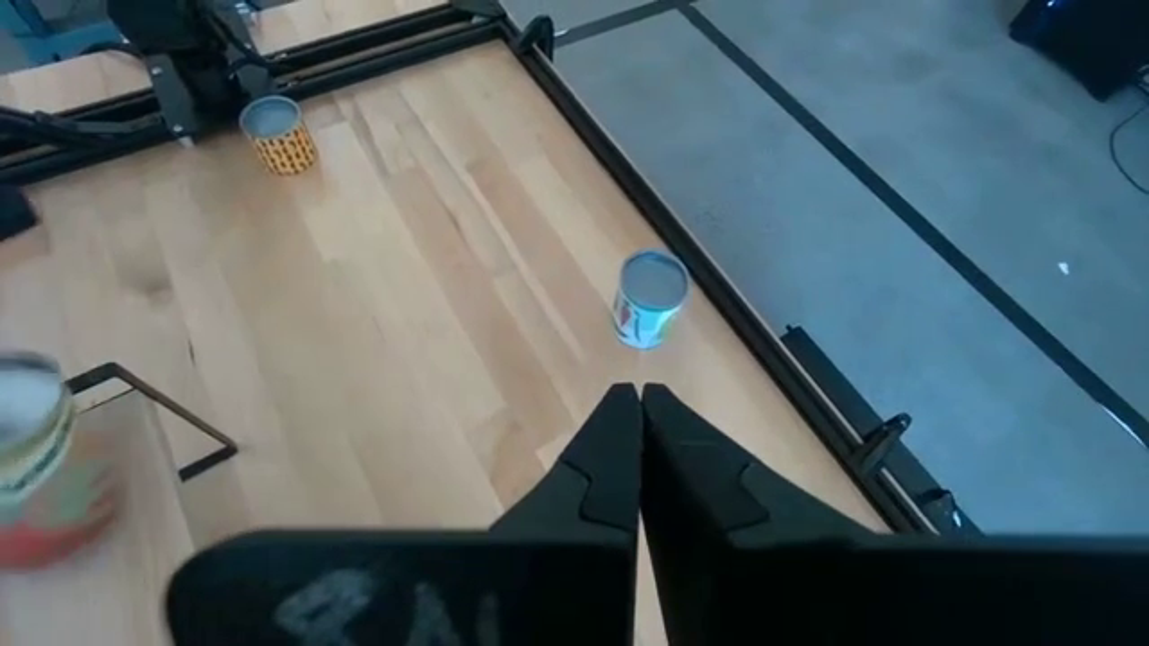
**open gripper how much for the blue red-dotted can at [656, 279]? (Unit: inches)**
2.3 in

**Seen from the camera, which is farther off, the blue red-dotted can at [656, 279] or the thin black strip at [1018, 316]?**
The thin black strip

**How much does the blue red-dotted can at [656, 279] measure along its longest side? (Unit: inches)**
3.8 in

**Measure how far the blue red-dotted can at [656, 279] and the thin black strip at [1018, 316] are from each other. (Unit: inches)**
67.5 in

